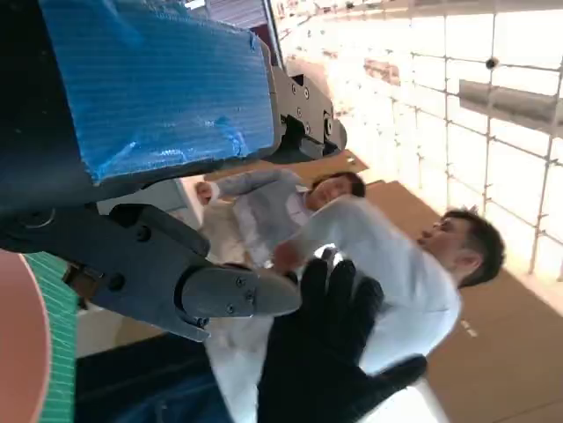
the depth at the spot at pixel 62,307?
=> Roughly 17.6 inches
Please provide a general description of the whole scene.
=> A mechanical gripper with two finger-like jaws occupies the left side of the view, and a dark hand shape is visible near the bottom. Two people in light-coloured clothing appear in the background, which looks rotated onto its side. A bright area crossed by a grid of lines is visible at the upper right.
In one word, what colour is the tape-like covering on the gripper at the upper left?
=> Blue
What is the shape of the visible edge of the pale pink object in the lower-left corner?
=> The visible edge of the object is curved.
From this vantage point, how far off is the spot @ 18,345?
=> Roughly 10.4 inches
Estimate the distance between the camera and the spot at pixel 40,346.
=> Roughly 10.6 inches
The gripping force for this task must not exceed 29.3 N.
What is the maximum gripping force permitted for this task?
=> The maximum permitted gripping force is 29.3 N.
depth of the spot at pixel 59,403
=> Roughly 15.2 inches
